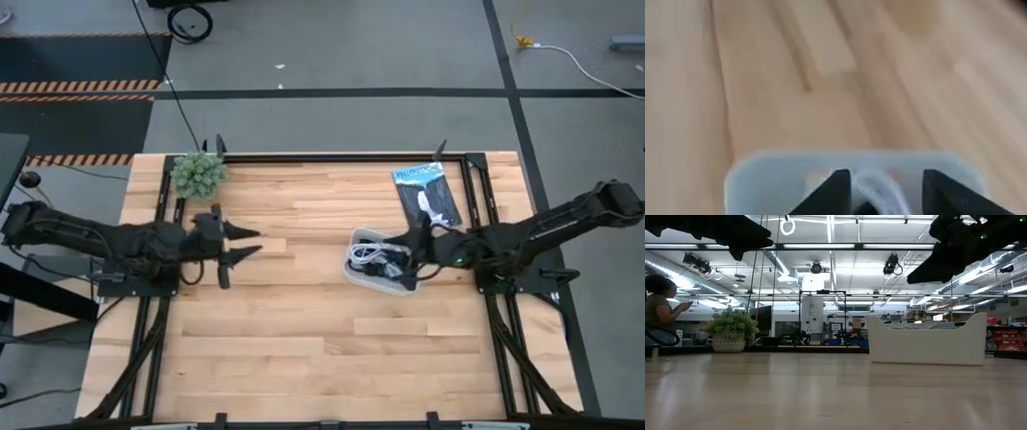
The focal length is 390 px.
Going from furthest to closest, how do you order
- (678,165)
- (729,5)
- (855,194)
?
(729,5) > (678,165) > (855,194)

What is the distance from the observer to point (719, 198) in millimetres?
292

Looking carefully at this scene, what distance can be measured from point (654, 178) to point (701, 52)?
0.529ft

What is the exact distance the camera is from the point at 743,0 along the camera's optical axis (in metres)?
0.501

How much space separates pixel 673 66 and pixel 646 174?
135mm

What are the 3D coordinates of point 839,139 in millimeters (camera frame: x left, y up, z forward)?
(-3, -27, 337)

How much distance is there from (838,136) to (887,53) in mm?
132

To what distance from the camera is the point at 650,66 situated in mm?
405

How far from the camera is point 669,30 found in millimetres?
451

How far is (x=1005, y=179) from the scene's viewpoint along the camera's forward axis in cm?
31.1

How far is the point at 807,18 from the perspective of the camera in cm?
47.4

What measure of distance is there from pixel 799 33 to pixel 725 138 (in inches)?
6.61

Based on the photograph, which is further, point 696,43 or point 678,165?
point 696,43

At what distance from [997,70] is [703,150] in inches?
11.87

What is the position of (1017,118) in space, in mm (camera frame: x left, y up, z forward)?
(-171, -10, 360)

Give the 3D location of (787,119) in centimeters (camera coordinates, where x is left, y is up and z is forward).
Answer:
(4.3, -1.1, 35.2)

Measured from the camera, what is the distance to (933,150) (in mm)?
330

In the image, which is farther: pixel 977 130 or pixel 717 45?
pixel 717 45

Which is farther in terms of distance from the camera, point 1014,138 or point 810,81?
point 810,81

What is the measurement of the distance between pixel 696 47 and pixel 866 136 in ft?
0.702

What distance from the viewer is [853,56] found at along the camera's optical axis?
42.2 cm

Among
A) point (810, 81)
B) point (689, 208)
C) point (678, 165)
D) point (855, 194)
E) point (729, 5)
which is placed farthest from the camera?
point (729, 5)

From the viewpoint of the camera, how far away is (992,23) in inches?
18.86
